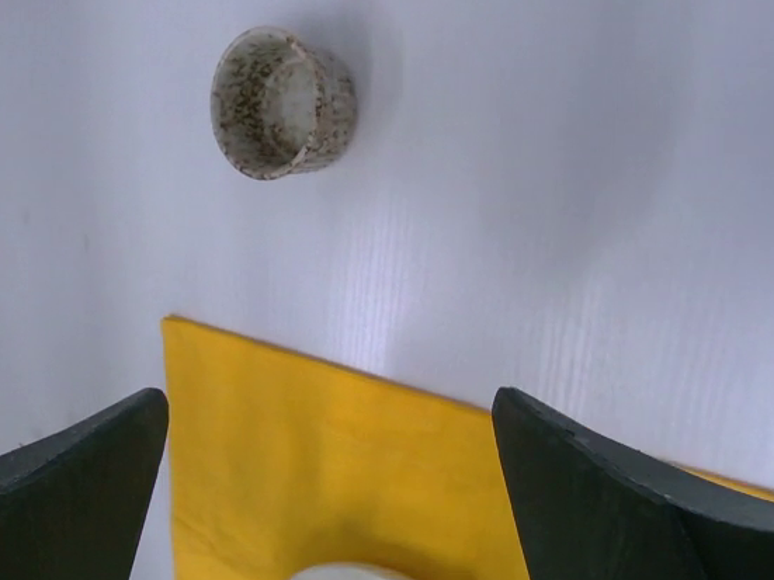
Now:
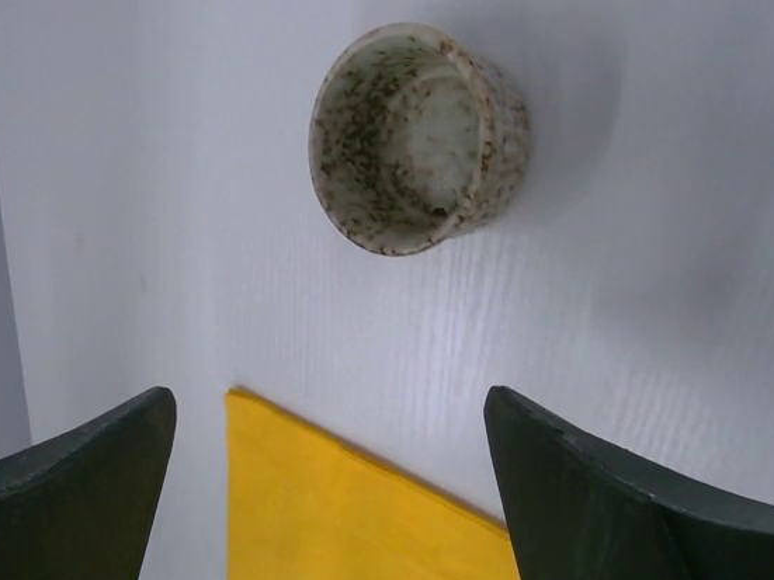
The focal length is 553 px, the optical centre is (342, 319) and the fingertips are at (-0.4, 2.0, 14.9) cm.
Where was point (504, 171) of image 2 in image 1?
[336, 119]
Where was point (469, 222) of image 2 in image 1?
[317, 153]
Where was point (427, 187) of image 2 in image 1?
[294, 138]
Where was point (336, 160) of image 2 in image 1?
[231, 121]
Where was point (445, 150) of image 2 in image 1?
[304, 111]
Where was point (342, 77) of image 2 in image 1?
[229, 63]
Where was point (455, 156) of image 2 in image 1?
[310, 115]
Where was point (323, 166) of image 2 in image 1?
[222, 124]
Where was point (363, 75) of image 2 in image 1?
[244, 61]
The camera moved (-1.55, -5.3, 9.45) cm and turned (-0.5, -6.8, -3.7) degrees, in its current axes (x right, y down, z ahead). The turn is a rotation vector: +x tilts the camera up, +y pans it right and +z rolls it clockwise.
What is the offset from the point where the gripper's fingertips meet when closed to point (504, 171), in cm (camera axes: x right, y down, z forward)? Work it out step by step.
In image 1: (336, 119)
Lens distortion: small
Corrected for the turn = (336, 119) rotated by (0.5, 6.8, 3.7) degrees = (415, 114)
Parallax in x = 415 − 504 = -89 px
Pixels from centre = 415 − 342 = 73 px
Depth = (focal length × move right − pixels from centre × move ahead) ÷ parallax = (553 × (-1.55) − 73 × 9.45) ÷ (-89) = (-857.15 − 689.85) ÷ (-89) = -1547 ÷ (-89) = 17.4 cm
Right of the camera = (x − centre x) × depth ÷ focal length = (504 − 342) × 17.4 ÷ 553 = 5.1 cm
Down from the camera = (y − centre y) × depth ÷ focal length = (171 − 319) × 17.4 ÷ 553 = -4.7 cm
From the fingertips = (right, down, depth) − fingertips = (5.1, -4.7, 17.4) − (-0.4, 2.0, 14.9) = (5.5, -6.7, 2.5) cm
Would the fingertips close on that exact spot? no
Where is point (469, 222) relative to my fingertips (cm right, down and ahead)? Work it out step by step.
In image 1: (317, 153)
Lens distortion: small
Corrected for the turn = (317, 153) rotated by (0.5, 6.8, 3.7) degrees = (394, 148)
Parallax in x = 394 − 469 = -75 px
Pixels from centre = 394 − 342 = 52 px
Depth = (focal length × move right − pixels from centre × move ahead) ÷ parallax = (553 × (-1.55) − 52 × 9.45) ÷ (-75) = (-857.15 − 491.4) ÷ (-75) = -1348.55 ÷ (-75) = 18.0 cm
Right of the camera = (x − centre x) × depth ÷ focal length = (469 − 342) × 18.0 ÷ 553 = 4.1 cm
Down from the camera = (y − centre y) × depth ÷ focal length = (222 − 319) × 18.0 ÷ 553 = -3.2 cm
From the fingertips = (right, down, depth) − fingertips = (4.1, -3.2, 18.0) − (-0.4, 2.0, 14.9) = (4.5, -5.2, 3.1) cm
Would the fingertips close on that exact spot? no
